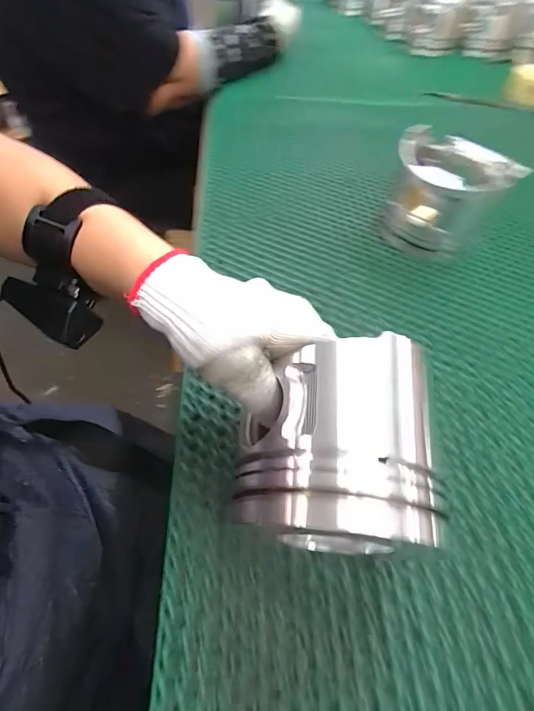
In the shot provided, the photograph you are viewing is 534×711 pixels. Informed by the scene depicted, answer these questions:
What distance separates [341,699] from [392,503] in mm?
129

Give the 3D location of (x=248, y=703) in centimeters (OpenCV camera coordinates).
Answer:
(-1.0, 18.1, 22.2)

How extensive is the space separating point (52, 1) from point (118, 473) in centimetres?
68.6

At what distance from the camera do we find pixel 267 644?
23.8cm

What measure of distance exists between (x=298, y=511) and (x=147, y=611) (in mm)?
329

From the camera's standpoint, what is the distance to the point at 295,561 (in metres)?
0.263

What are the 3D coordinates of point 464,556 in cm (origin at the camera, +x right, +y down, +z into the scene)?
(12.5, 12.7, 27.2)

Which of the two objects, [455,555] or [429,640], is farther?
[455,555]

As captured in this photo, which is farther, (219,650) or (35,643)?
(35,643)

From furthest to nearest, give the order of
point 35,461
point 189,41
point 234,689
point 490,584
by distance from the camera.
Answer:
point 189,41 > point 35,461 > point 490,584 > point 234,689

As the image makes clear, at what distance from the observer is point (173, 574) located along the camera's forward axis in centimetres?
25.4

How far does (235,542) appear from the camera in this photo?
269 millimetres

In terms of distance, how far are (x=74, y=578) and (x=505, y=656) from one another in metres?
0.297

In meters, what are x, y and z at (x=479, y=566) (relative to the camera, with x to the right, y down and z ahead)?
(0.133, 0.132, 0.269)

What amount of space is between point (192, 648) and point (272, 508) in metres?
0.118

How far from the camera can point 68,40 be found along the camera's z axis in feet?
1.985

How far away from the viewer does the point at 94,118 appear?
28.34 inches

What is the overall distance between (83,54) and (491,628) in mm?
864

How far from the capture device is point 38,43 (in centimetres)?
60.1

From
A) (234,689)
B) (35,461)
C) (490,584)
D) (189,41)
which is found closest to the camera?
(234,689)

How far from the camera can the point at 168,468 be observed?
1.520 ft

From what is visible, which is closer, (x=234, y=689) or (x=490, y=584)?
(x=234, y=689)

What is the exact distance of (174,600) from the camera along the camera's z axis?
246 millimetres
